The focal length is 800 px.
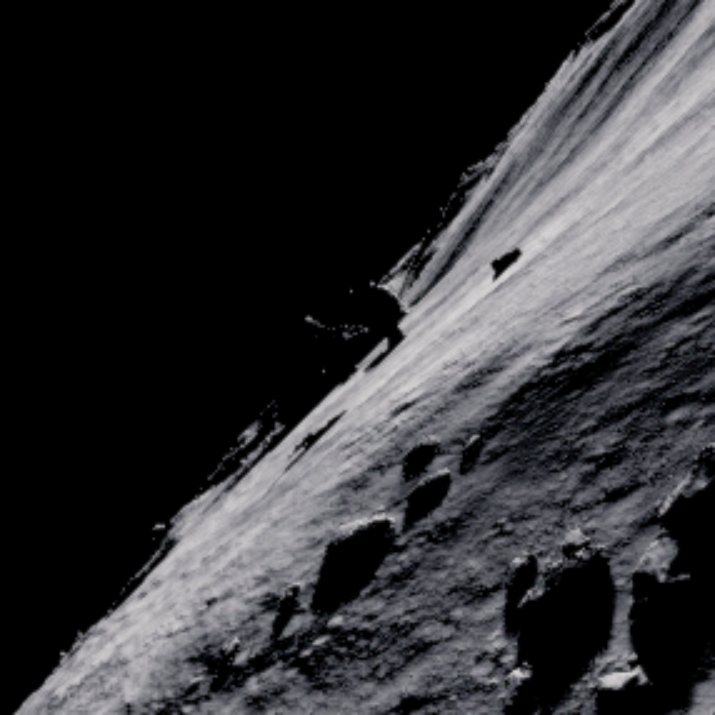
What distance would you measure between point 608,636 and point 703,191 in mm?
13903

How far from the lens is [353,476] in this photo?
20.4m

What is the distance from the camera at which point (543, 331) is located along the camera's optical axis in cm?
1907

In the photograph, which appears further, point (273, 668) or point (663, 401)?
point (273, 668)

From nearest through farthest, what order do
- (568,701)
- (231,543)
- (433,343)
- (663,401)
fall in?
(568,701)
(663,401)
(231,543)
(433,343)

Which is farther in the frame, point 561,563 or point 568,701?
point 561,563

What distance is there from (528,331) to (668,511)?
11.0 metres

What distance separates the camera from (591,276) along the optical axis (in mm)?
20239

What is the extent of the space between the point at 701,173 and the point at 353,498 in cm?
1239

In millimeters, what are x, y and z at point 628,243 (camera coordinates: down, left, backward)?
(-2774, -6926, -20193)

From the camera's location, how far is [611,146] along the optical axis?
54106 millimetres

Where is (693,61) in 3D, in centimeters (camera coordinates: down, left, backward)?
(-1774, -2073, -4985)

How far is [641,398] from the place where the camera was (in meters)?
12.8

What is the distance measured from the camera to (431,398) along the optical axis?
69.5 ft

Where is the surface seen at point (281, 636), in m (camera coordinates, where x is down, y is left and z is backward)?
(5.56, 1.47, -15.42)

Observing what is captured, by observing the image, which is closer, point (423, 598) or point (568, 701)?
point (568, 701)

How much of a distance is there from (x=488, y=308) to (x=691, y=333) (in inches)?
595

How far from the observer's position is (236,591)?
19.8 m

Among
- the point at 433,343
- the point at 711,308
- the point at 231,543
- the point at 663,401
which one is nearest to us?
the point at 663,401

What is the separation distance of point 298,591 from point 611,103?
226 ft

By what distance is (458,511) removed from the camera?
14.2 meters

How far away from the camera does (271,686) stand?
13.7m

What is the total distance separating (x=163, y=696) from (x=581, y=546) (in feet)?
37.1
